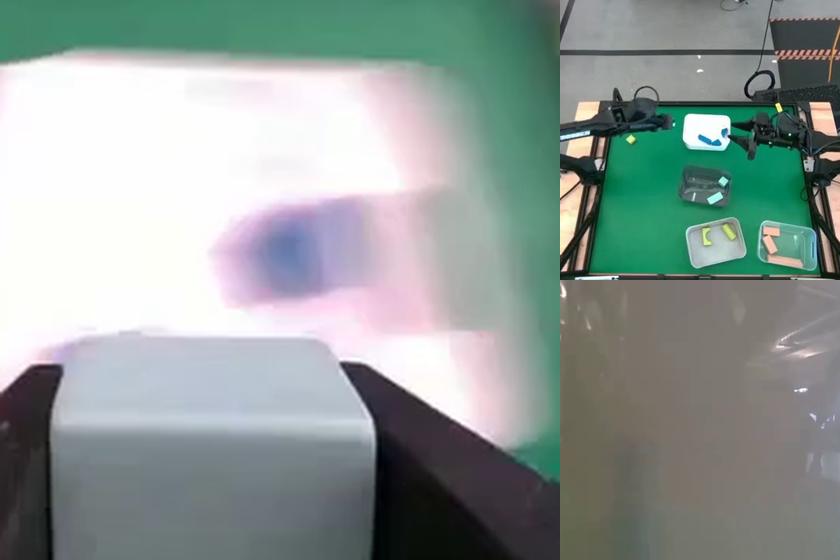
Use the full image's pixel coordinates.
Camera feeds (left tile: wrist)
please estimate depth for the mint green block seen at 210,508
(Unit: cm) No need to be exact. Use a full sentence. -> Seen from the camera, the mint green block seen at 210,508 lies at a depth of 8 cm.
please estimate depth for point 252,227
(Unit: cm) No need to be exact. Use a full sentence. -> Seen from the camera, point 252,227 lies at a depth of 35 cm.
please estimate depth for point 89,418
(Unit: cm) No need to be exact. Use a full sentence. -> Seen from the camera, point 89,418 lies at a depth of 8 cm.
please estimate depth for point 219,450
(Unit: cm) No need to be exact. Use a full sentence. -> Seen from the camera, point 219,450 lies at a depth of 8 cm.
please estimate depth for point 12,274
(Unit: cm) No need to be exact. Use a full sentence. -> Seen from the camera, point 12,274 lies at a depth of 27 cm.
